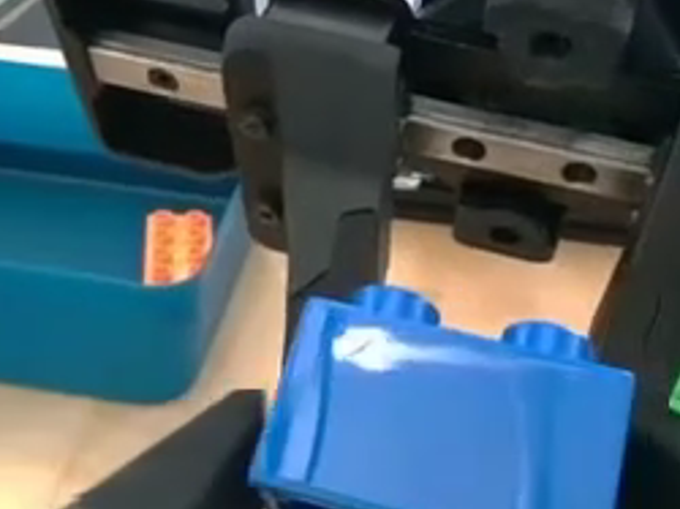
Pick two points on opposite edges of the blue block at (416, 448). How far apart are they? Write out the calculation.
Real size ~ 3.4 cm
Edges: (272, 407), (612, 504)
Size in the image = sqrt((612 - 272)**2 + (504 - 407)**2) = 354 px
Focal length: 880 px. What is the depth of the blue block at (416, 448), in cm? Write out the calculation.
Depth = focal length * real size / size in the image = 880 * 3.4 / 354 = 8.5 cm
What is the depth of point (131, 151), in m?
0.20
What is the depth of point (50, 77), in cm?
46.8
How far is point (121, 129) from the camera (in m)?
0.19
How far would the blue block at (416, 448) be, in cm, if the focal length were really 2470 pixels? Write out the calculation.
Depth = focal length * real size / size in the image = 2470 * 3.4 / 354 = 23.7 cm
